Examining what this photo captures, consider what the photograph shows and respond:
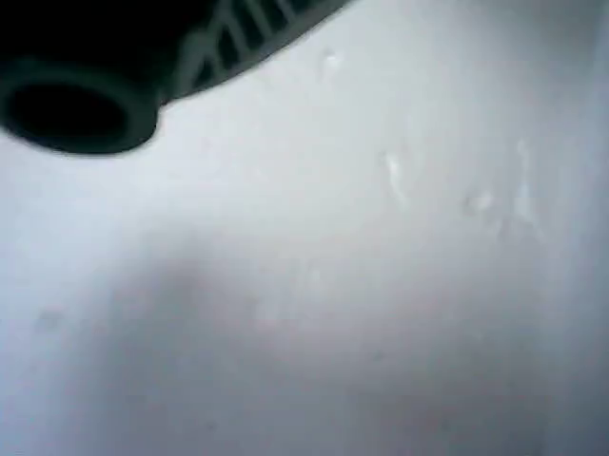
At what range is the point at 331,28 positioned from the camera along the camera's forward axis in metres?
0.173

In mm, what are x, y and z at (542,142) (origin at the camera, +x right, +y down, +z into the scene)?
(102, -39, 193)

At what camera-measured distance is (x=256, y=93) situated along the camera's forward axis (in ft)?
0.570

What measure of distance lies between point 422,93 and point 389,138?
0.023 meters

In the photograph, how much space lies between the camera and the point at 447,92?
0.183m

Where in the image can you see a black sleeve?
(68, 106)

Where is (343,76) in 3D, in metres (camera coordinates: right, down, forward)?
(0.012, -0.063, 0.177)

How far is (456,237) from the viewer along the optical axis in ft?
0.643

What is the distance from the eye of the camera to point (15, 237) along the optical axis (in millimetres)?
172

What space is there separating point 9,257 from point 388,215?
15.7cm

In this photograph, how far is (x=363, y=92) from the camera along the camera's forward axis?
0.179 m

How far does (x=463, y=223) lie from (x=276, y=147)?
0.091 metres

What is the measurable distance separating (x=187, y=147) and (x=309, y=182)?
0.170ft

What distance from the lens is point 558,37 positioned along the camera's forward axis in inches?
7.29

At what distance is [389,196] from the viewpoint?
0.188m
